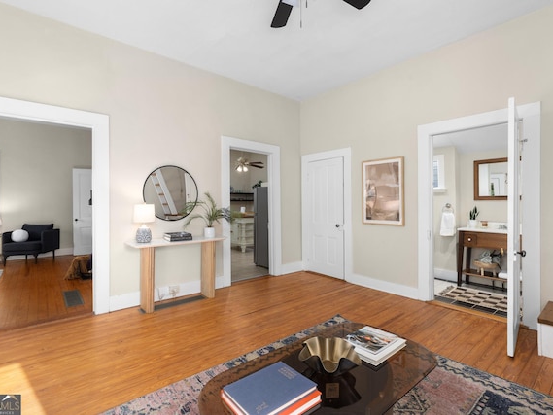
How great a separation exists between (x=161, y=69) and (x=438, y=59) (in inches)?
143

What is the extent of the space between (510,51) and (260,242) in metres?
4.61

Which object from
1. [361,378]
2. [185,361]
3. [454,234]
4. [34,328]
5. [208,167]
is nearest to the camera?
[361,378]

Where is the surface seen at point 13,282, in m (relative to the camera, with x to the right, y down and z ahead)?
(-4.30, 1.22, 4.57)

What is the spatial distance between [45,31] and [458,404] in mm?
4973

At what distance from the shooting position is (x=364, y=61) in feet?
13.2

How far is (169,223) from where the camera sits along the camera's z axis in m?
3.95

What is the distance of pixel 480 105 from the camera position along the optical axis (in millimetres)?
3381

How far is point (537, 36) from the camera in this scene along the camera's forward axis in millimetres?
3005

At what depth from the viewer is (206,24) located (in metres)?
3.18

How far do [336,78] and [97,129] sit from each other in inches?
137

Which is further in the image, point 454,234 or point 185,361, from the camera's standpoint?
point 454,234

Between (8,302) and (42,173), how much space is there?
4.16 meters

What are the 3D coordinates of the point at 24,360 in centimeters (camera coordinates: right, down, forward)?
(-210, 127, 234)

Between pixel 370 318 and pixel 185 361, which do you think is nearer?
pixel 185 361

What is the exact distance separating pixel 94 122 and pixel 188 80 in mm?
1428

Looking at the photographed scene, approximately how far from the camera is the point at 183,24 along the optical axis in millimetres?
3174

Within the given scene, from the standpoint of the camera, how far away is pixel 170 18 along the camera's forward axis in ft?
10.1

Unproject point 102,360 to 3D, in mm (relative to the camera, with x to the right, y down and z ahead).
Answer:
(-1465, 1284, 2372)

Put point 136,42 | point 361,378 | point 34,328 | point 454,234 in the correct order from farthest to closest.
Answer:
point 454,234
point 136,42
point 34,328
point 361,378

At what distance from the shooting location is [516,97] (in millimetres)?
3131

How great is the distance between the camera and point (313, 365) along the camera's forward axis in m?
1.61

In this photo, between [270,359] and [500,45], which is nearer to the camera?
[270,359]
